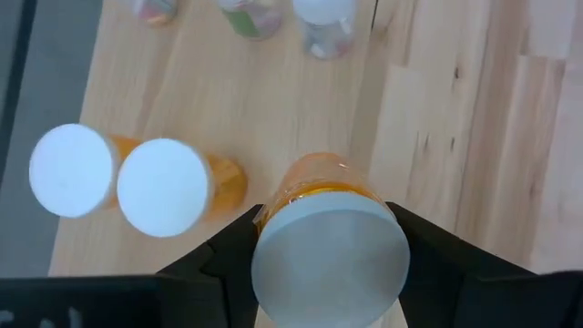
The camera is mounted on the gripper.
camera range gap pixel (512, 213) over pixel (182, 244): 3.9 inches
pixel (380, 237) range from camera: 2.9 inches
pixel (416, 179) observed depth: 12.5 inches
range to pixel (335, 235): 2.9 inches
